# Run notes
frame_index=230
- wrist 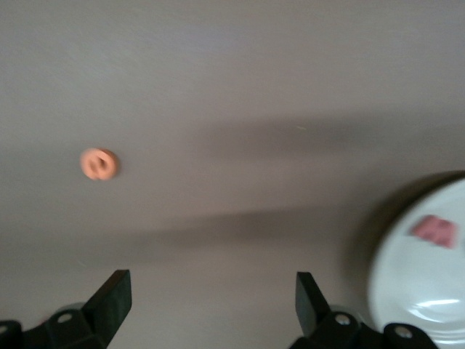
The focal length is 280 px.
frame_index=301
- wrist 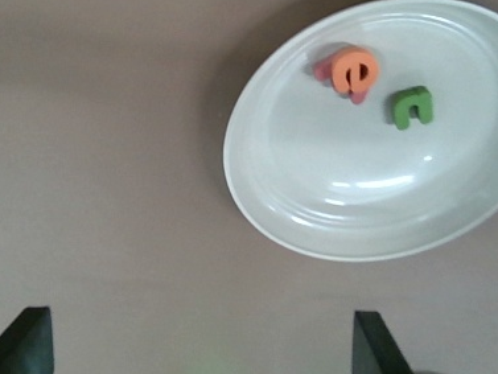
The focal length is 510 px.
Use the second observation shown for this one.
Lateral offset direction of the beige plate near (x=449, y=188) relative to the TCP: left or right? Right!
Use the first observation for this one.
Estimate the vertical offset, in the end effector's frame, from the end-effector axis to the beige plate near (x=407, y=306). Target offset 8.1 centimetres down.
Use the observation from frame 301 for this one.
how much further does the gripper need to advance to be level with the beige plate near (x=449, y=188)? 18.9 centimetres or so.
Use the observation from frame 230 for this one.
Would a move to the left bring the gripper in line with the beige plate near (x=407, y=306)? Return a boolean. False
